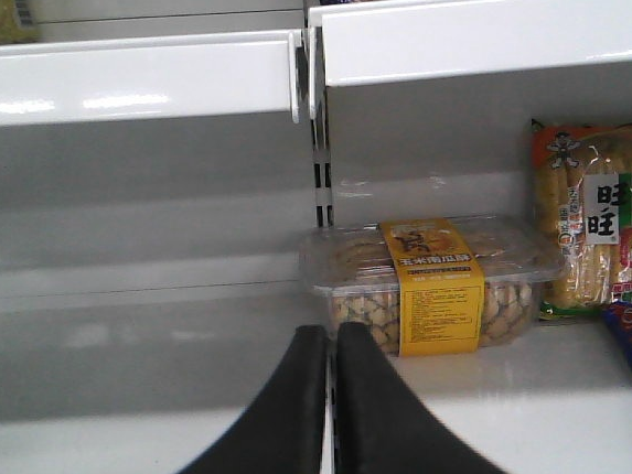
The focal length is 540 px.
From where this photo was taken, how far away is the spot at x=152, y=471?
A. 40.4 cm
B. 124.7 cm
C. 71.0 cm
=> A. 40.4 cm
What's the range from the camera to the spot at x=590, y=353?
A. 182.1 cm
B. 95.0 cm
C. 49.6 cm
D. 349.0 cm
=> C. 49.6 cm
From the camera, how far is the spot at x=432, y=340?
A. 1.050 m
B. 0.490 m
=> B. 0.490 m
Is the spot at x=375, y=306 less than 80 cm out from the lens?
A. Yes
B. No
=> A. Yes
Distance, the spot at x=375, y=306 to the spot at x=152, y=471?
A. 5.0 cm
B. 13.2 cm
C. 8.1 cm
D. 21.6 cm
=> D. 21.6 cm
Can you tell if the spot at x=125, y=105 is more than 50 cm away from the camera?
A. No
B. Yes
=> A. No
